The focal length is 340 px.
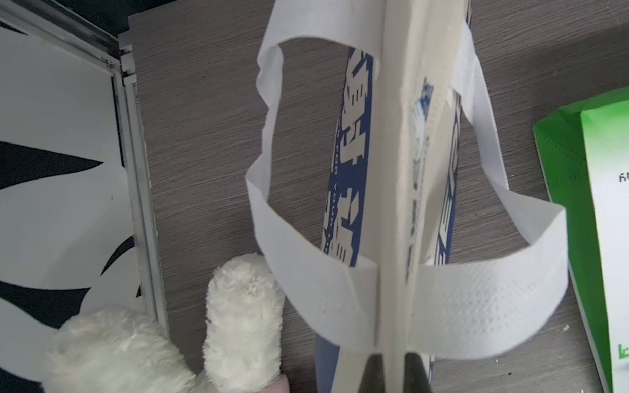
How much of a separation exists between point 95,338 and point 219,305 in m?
0.086

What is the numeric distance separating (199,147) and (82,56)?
0.193 meters

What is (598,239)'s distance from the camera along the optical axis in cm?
21.5

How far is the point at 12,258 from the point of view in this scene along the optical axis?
374 millimetres

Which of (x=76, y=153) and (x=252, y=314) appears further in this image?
(x=76, y=153)

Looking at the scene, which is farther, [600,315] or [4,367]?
[4,367]

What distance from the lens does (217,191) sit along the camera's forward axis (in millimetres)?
410

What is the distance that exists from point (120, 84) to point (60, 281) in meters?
0.244

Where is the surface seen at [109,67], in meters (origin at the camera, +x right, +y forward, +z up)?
(-0.258, 0.508, 0.160)

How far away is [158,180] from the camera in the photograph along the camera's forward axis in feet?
1.425

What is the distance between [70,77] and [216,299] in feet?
1.098

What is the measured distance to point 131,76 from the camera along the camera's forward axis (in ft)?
1.619

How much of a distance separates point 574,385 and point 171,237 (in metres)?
0.434

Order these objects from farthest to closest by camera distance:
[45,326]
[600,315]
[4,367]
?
[45,326] > [4,367] > [600,315]

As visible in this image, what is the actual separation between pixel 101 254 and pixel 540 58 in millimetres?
527

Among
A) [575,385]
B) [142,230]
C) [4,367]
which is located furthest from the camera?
[142,230]

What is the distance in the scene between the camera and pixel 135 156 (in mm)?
499

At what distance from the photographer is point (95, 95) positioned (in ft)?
1.620

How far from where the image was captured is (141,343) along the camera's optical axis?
1.012 ft

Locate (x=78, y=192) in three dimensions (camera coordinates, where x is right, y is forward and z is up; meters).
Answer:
(-0.254, 0.449, 0.006)

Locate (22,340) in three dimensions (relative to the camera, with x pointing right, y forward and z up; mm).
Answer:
(-244, 365, -116)

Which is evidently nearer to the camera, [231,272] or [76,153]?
[231,272]

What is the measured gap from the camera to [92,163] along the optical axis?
1.547 ft
